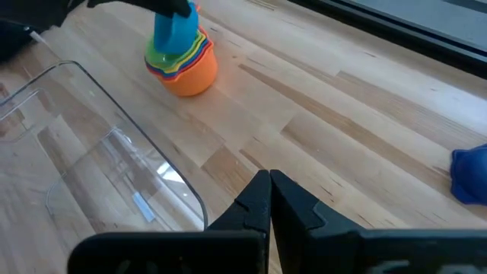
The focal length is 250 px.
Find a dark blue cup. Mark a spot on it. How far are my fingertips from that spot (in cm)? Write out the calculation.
Where the fingertips would meet: pixel (272, 179), depth ~ 10.9 cm
Dark blue cup: pixel (470, 175), depth ~ 21.9 cm
Ahead = object depth - fingertip depth = 21.9 - 10.9 = 11.0 cm
Right of the fingertips ~ 18.8 cm
Down from the fingertips ~ 1.6 cm
Distance = sqrt(ahead**2 + right**2 + down**2) = sqrt(11.0**2 + 18.8**2 + 1.6**2) = 21.8 cm
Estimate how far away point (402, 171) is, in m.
0.243
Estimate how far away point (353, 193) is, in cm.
24.3
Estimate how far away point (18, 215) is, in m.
0.309
